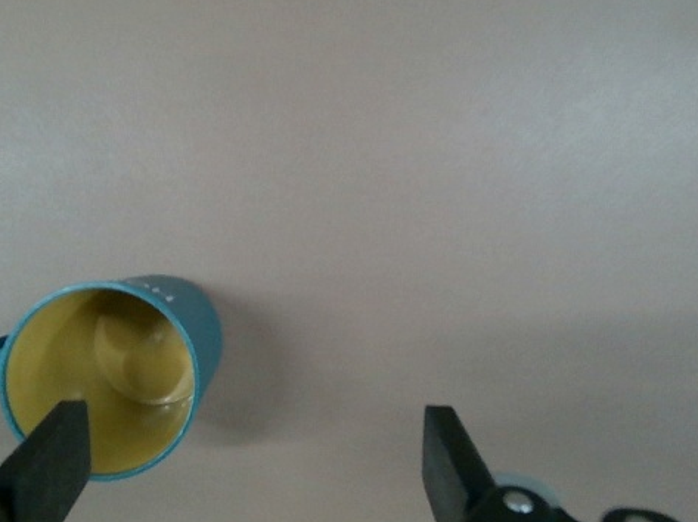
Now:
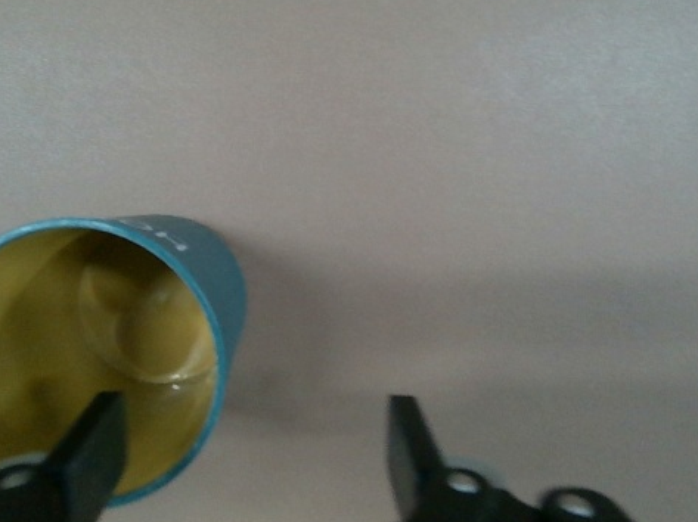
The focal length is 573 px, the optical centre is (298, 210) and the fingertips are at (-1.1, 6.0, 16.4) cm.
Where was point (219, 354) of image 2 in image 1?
[196, 379]
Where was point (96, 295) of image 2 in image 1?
[108, 339]
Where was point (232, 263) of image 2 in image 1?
[210, 310]
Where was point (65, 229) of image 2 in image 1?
[86, 289]
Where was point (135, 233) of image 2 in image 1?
[137, 290]
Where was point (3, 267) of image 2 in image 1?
[46, 319]
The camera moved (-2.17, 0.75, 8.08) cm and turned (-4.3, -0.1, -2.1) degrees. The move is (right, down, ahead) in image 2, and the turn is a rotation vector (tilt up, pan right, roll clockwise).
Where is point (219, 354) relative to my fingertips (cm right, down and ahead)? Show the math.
Match in image 1: (196, 379)
Lens distortion: small
Corrected for the turn = (196, 379) rotated by (4.3, 0.1, 2.1) degrees = (194, 329)
Parallax in x = 194 - 219 = -25 px
Pixels from centre = 194 - 298 = -104 px
Depth = (focal length * move right - pixels from centre * move ahead) / parallax = (573 * (-2.17) - (-104) * 8.08) / (-25) = (-1243.41 - (-840.32)) / (-25) = -403.09 / (-25) = 16.1 cm
Right of the camera = (x - centre x) * depth / focal length = (219 - 298) * 16.1 / 573 = -2.2 cm
Down from the camera = (y - centre y) * depth / focal length = (354 - 210) * 16.1 / 573 = 4.0 cm
From the fingertips = (right, down, depth) - fingertips = (-2.2, 4.0, 16.1) - (-1.1, 6.0, 16.4) = (-1.1, -2.0, -0.3) cm
If I closed now, would that point be between the fingertips? no
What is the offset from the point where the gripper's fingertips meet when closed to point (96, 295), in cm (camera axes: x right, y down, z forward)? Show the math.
Match in image 1: (108, 339)
Lens distortion: small
Corrected for the turn = (108, 339) rotated by (4.3, 0.1, 2.1) degrees = (108, 288)
Parallax in x = 108 - 96 = 12 px
Pixels from centre = 108 - 298 = -190 px
Depth = (focal length * move right - pixels from centre * move ahead) / parallax = (573 * (-2.17) - (-190) * 8.08) / 12 = (-1243.41 - (-1535.2)) / 12 = 291.79 / 12 = 24.3 cm
Right of the camera = (x - centre x) * depth / focal length = (96 - 298) * 24.3 / 573 = -8.6 cm
Down from the camera = (y - centre y) * depth / focal length = (295 - 210) * 24.3 / 573 = 3.6 cm
From the fingertips = (right, down, depth) - fingertips = (-8.6, 3.6, 24.3) - (-1.1, 6.0, 16.4) = (-7.5, -2.4, 7.9) cm
If I closed now, would that point be between the fingertips? no
